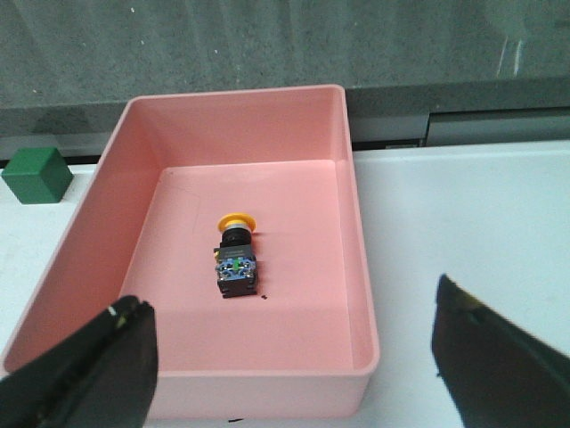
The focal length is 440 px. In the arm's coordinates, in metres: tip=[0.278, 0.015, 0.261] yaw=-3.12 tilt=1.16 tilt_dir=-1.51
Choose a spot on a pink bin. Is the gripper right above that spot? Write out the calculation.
Pink bin: pixel (362, 267)
Going straight down, the gripper lands: below the image
Error right in the image ≈ 0.036 m
Error up in the image ≈ 0.123 m
Image right, in the arm's axes = (cos(yaw), sin(yaw)) = (cos(-3.12), sin(-3.12)) = (-1.000, -0.022)
Image up, in the arm's axes = (-sin(yaw), cos(yaw)) = (0.022, -1.000)
Move = error right × image right + error up × image up = 0.036 × (-1.000, -0.022) + 0.123 × (0.022, -1.000) = (-0.033, -0.124) m
Target = tip + move = (0.278, 0.015) + (-0.033, -0.124) = (0.245, -0.109) m
Distance to move = √((-0.033)² + (-0.124)²) = 0.128 m
Lined up (within 0.02 m)? 0.128 ≥ 0.02, so no
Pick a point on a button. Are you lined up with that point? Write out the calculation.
Button: pixel (236, 257)
Going straight down, the gripper lands: below the image
Error right in the image ≈ -0.069 m
Error up in the image ≈ 0.197 m
Image right, in the arm's axes = (cos(yaw), sin(yaw)) = (cos(-3.12), sin(-3.12)) = (-1.000, -0.022)
Image up, in the arm's axes = (-sin(yaw), cos(yaw)) = (0.022, -1.000)
Move = error right × image right + error up × image up = -0.069 × (-1.000, -0.022) + 0.197 × (0.022, -1.000) = (0.073, -0.195) m
Target = tip + move = (0.278, 0.015) + (0.073, -0.195) = (0.351, -0.180) m
Distance to move = √(0.073² + (-0.195)²) = 0.208 m
Lined up (within 0.02 m)? 0.208 ≥ 0.02, so no
